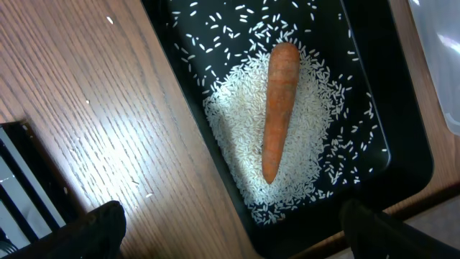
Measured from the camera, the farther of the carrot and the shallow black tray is the shallow black tray.
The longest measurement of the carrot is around 12.1 centimeters.
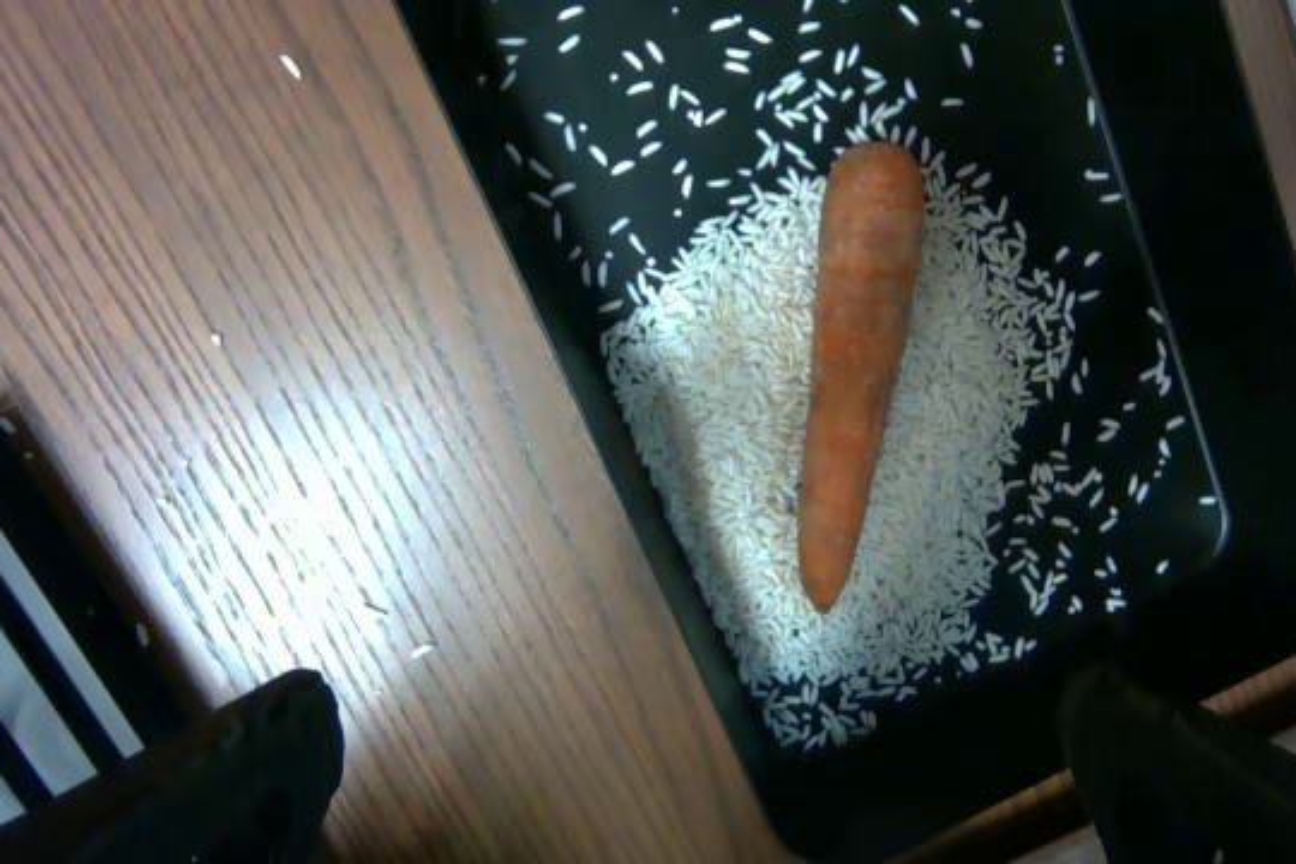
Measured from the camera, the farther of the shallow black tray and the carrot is the shallow black tray.
